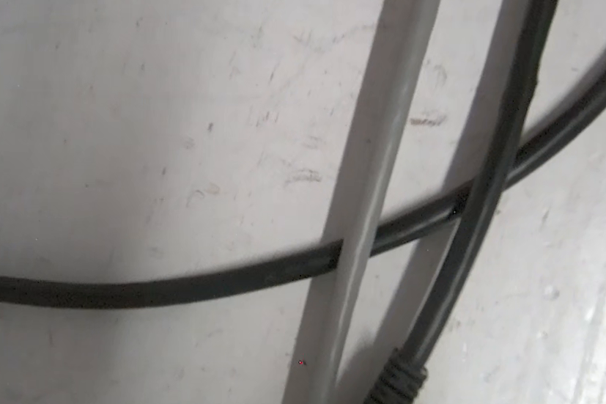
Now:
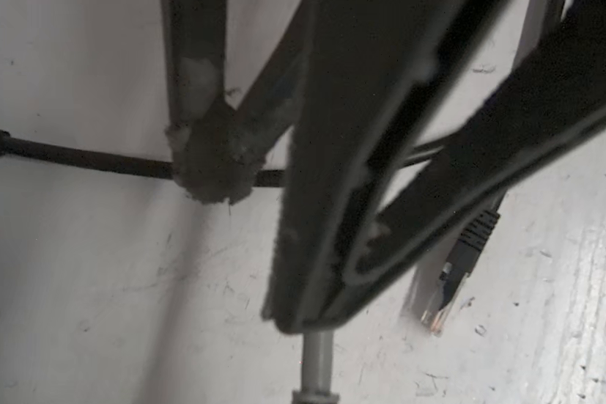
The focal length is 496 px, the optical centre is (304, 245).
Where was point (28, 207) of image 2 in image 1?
out of view
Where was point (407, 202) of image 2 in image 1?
moved
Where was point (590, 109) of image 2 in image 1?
moved
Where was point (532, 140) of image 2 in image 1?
moved
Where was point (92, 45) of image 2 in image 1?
out of view
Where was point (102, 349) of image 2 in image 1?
out of view
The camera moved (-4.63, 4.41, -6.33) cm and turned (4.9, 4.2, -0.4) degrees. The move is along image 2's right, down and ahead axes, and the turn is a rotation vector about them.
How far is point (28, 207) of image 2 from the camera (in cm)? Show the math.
Match in image 1: out of view, so can't triangulate
Depth ≈ 18.5 cm
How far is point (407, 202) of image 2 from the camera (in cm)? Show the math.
Match in image 1: it moved, so can't triangulate
Depth ≈ 7.7 cm
